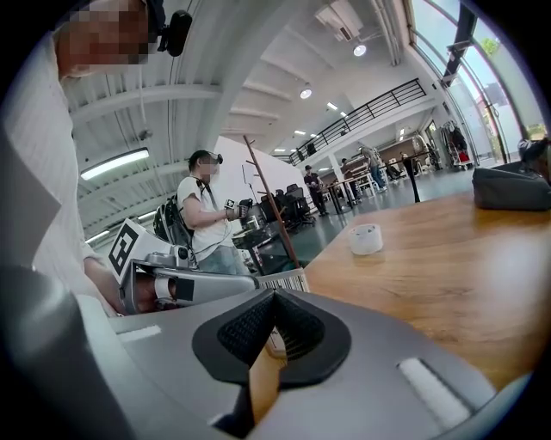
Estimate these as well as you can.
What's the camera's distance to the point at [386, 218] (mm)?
I'd say 502 millimetres.

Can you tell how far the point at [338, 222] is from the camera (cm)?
Around 248.4 centimetres.

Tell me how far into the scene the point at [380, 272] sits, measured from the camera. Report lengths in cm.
It's about 25.1 centimetres away.

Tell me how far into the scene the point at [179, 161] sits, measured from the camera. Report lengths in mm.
The camera is 2386 millimetres from the point at [179, 161].

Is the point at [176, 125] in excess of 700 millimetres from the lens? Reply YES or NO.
YES.

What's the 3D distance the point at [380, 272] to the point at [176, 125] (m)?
I get 2.753 metres.

